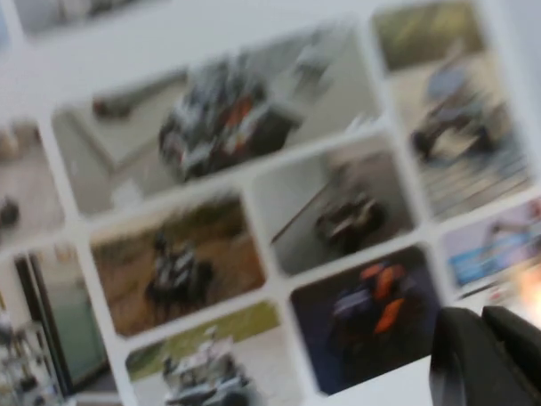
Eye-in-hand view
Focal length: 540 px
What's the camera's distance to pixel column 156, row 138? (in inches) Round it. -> 7 in.
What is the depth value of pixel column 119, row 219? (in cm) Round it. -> 16 cm.
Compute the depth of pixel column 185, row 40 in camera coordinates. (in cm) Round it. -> 17 cm.
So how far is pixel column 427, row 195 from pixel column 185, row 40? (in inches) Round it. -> 4 in.
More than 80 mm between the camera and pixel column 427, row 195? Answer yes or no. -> Yes.
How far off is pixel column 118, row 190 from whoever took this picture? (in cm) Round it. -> 16 cm.
